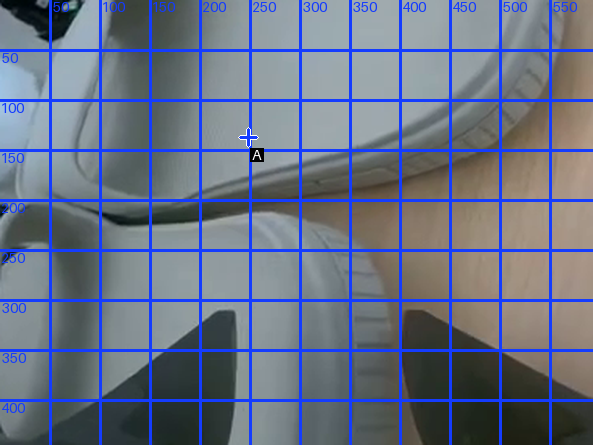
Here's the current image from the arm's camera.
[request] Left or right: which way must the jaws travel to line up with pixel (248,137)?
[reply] The answer is left.
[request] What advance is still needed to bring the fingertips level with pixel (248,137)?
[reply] 74mm.
